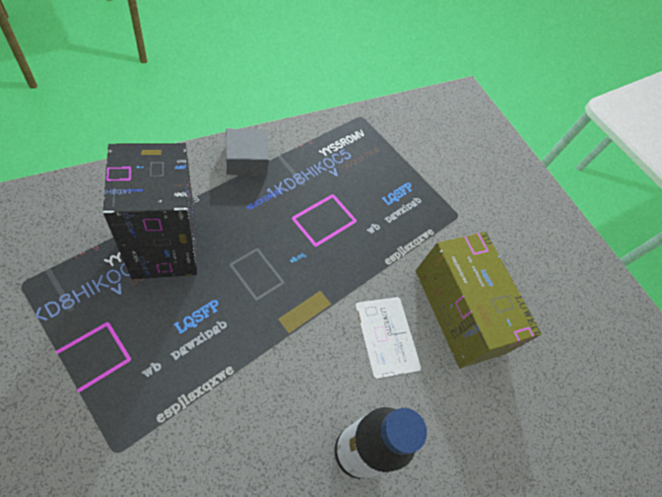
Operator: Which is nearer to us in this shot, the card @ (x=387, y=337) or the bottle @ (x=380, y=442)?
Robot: bottle
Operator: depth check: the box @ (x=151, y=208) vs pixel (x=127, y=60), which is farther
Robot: pixel (x=127, y=60)
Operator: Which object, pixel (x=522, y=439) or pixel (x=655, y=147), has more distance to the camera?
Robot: pixel (x=655, y=147)
